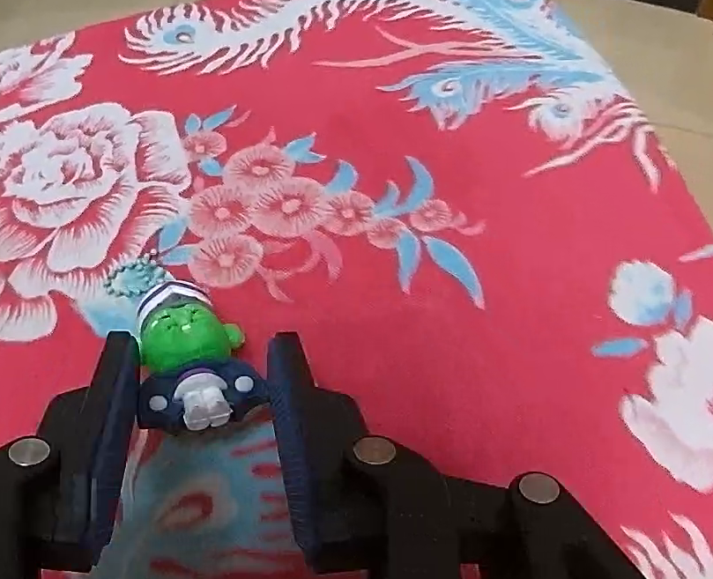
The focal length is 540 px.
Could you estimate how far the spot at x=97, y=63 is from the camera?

0.22 m

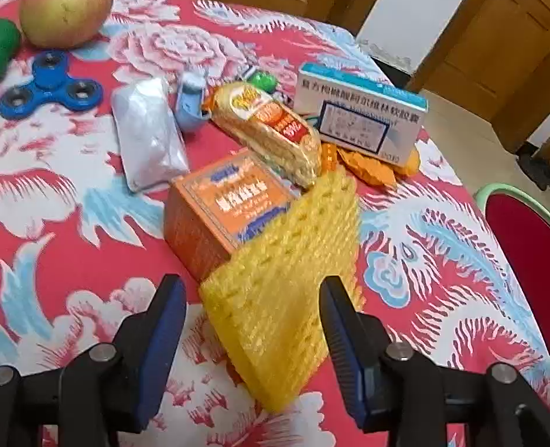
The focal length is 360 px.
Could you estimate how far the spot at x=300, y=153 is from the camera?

0.22 m

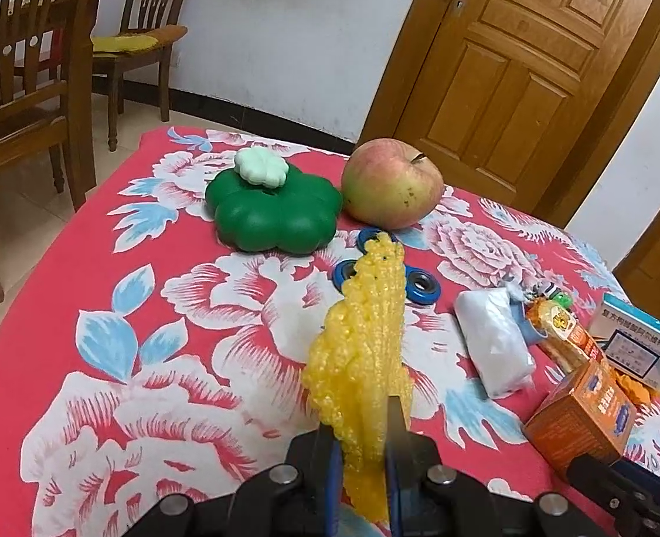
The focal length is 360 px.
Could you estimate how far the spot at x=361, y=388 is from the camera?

0.10 m

